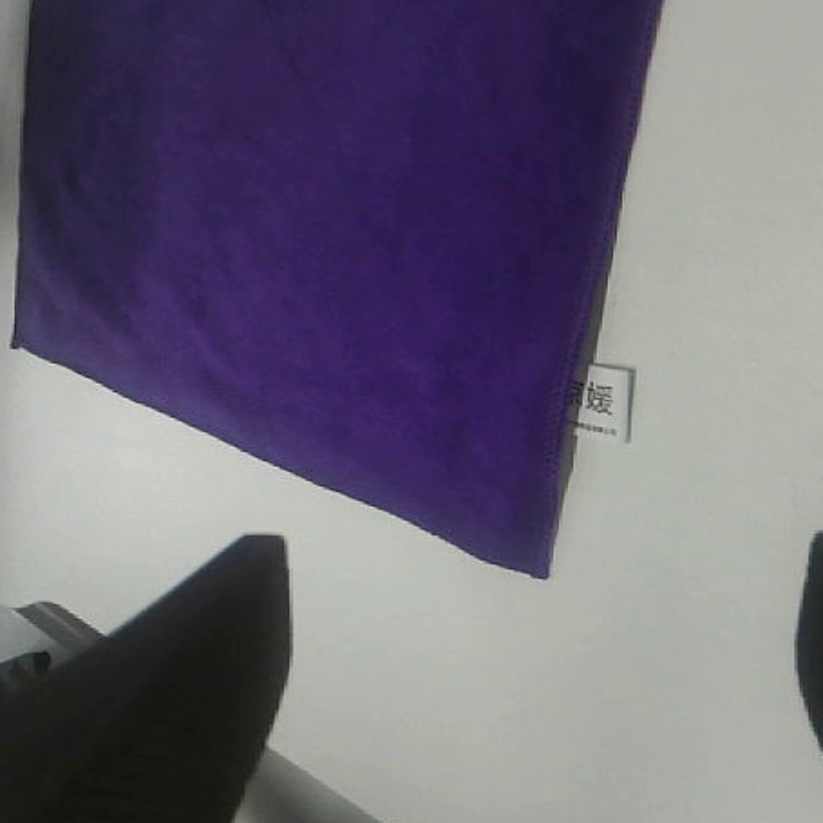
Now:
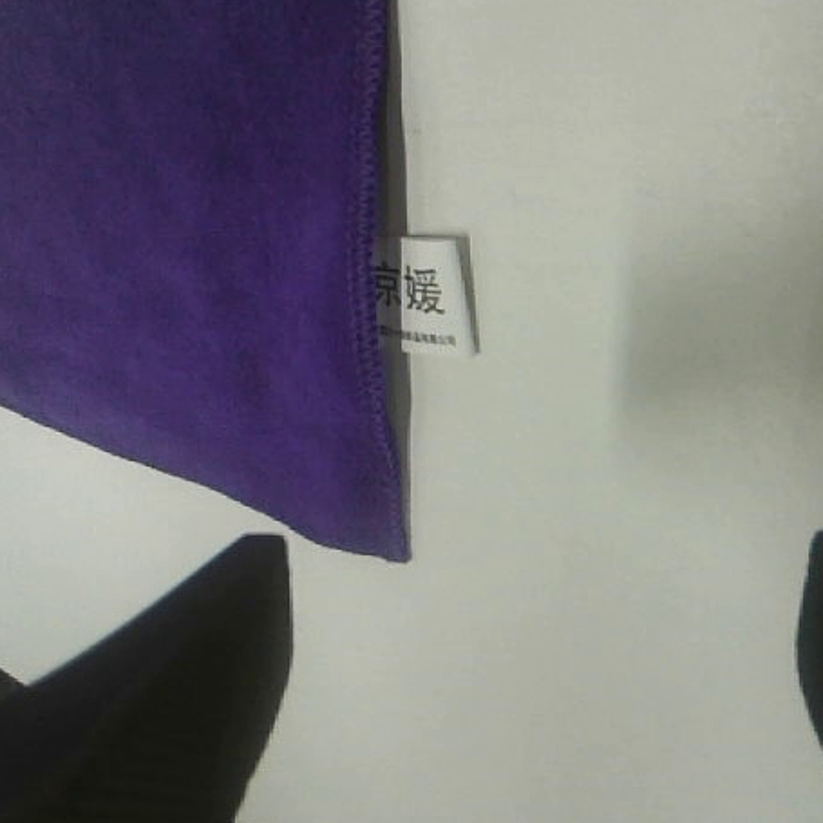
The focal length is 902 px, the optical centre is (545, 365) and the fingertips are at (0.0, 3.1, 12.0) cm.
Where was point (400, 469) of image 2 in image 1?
[556, 513]
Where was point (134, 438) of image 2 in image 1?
[342, 474]
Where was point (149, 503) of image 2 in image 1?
[341, 522]
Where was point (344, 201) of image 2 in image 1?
[560, 339]
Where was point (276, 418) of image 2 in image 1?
[468, 470]
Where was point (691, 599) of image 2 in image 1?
[745, 614]
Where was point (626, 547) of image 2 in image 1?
[706, 575]
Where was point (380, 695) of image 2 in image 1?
[500, 677]
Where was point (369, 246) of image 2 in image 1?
[573, 367]
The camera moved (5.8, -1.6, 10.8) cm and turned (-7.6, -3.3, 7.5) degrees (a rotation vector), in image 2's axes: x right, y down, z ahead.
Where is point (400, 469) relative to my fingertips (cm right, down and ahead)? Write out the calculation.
Match in image 1: (556, 513)
Lens distortion: small
Without the rotation = (556, 513) rotated by (7.6, 3.3, -7.5) degrees = (619, 387)
Disparity in x = 619 - 400 = 219 px
Pixels from centre = 619 - 545 = 74 px
Depth = (focal length * move right - pixels from centre * move ahead) / disparity = (902 * 5.8 - 74 * 10.8) / 219 = (5231.6 - 799.2) / 219 = 4432.4 / 219 = 20.2 cm
Right of the camera = (x - centre x) * depth / focal length = (400 - 545) * 20.2 / 902 = -3.2 cm
Down from the camera = (y - centre y) * depth / focal length = (469 - 365) * 20.2 / 902 = 2.3 cm
From the fingertips = (right, down, depth) - fingertips = (-3.2, 2.3, 20.2) - (0.0, 3.1, 12.0) = (-3.2, -0.8, 8.2) cm
If I closed now, would that point be between the fingertips? no
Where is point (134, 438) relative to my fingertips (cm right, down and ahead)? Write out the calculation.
Match in image 1: (342, 474)
Lens distortion: small
Without the rotation = (342, 474) rotated by (7.6, 3.3, -7.5) degrees = (405, 375)
Disparity in x = 405 - 134 = 271 px
Pixels from centre = 405 - 545 = -140 px
Depth = (focal length * move right - pixels from centre * move ahead) / disparity = (902 * 5.8 - (-140) * 10.8) / 271 = (5231.6 - (-1512)) / 271 = 6743.6 / 271 = 24.9 cm
Right of the camera = (x - centre x) * depth / focal length = (134 - 545) * 24.9 / 902 = -11.3 cm
Down from the camera = (y - centre y) * depth / focal length = (438 - 365) * 24.9 / 902 = 2.0 cm
From the fingertips = (right, down, depth) - fingertips = (-11.3, 2.0, 24.9) - (0.0, 3.1, 12.0) = (-11.3, -1.1, 12.9) cm
If I closed now, would that point be between the fingertips? no
